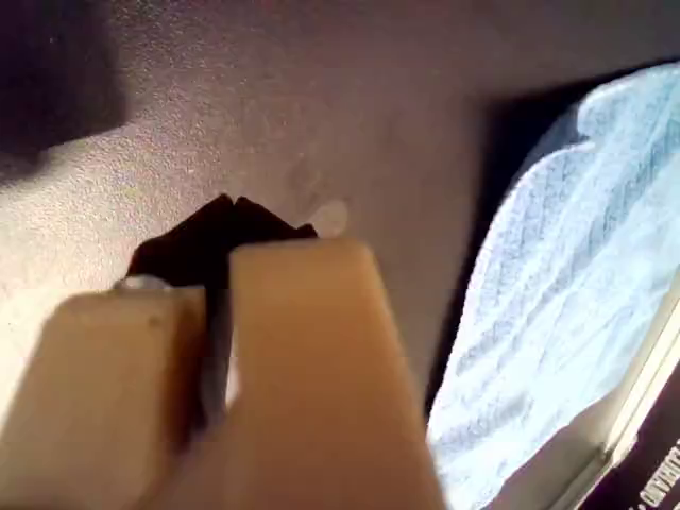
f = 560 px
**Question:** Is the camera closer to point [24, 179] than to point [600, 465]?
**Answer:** yes

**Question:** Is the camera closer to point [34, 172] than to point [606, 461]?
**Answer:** yes

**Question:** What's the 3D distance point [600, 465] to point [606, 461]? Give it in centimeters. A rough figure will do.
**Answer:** ~1 cm

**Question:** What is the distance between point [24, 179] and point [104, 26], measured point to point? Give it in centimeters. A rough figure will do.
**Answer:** ~3 cm

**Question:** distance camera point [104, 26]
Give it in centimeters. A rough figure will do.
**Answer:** ~8 cm

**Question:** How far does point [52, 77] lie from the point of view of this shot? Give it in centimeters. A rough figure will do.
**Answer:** ~8 cm

